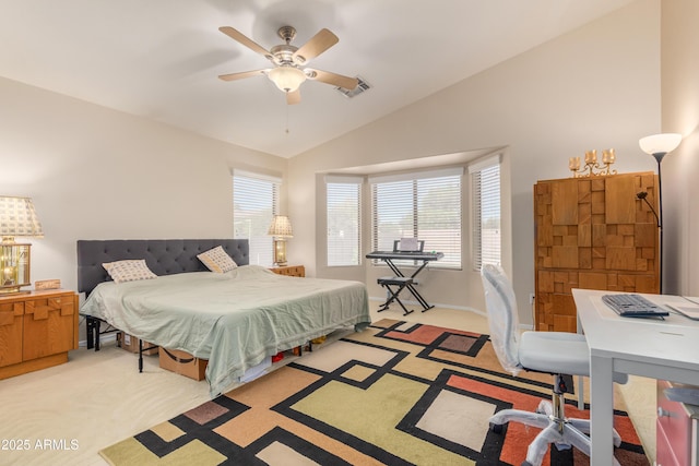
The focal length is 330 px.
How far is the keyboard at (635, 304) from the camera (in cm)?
153.8
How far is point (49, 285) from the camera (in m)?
3.000
